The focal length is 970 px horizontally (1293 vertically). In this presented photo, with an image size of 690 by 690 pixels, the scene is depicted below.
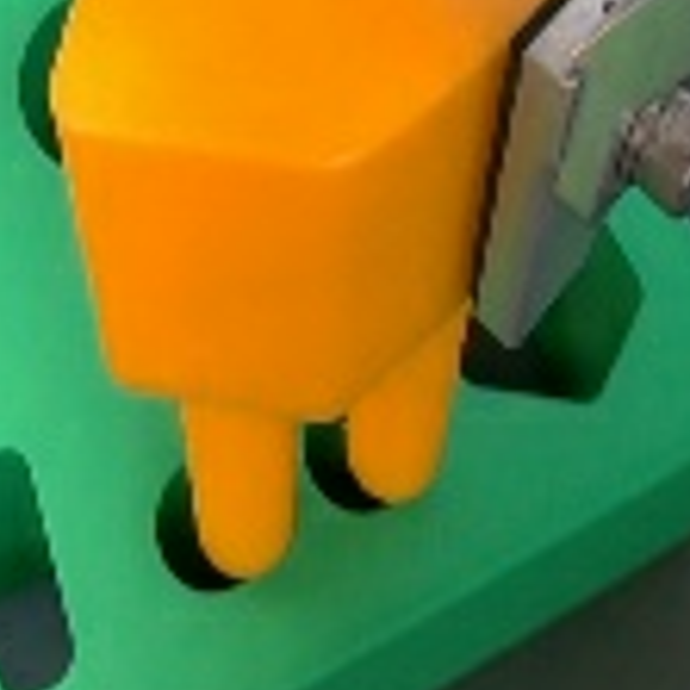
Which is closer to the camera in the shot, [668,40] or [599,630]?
[668,40]

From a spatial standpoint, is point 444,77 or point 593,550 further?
point 593,550

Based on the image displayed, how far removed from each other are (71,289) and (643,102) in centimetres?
13.5

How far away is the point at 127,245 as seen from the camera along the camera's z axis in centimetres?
11.4

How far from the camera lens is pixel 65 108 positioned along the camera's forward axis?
10.5cm

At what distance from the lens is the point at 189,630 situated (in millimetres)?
180

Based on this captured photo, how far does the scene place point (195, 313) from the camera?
122 millimetres

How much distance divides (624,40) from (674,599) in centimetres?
16.8

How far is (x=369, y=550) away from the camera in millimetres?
190

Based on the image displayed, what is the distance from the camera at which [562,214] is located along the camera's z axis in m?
0.12

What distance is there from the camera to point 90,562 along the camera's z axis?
18.3cm

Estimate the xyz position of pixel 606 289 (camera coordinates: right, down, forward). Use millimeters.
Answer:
(62, -10, 237)

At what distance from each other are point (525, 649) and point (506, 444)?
2.11 inches

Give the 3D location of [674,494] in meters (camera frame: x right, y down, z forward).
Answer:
(0.071, 0.024, 0.216)

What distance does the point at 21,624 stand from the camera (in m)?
0.22

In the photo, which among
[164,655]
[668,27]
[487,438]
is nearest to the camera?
[668,27]

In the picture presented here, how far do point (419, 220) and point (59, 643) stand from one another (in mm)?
143

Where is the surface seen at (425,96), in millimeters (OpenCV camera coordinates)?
(9, -21, 106)

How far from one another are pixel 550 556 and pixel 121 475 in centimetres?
8.7

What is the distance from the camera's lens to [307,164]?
102mm

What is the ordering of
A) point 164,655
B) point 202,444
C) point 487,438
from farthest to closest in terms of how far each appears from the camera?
point 487,438
point 164,655
point 202,444

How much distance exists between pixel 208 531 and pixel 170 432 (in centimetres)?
2.9

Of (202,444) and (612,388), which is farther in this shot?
(612,388)
